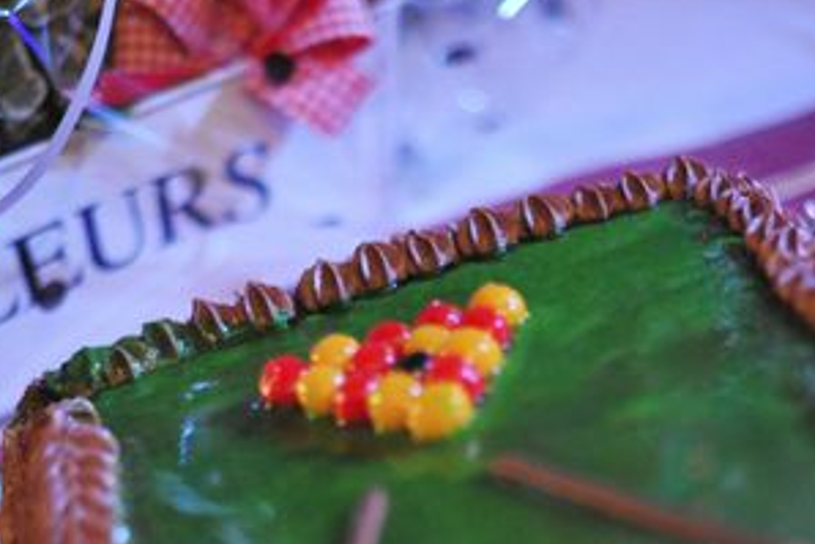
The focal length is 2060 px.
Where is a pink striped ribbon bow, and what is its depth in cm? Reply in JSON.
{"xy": [247, 23], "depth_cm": 70.3}
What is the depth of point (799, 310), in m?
0.56
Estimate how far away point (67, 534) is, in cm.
53.9
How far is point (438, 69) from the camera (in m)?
0.81
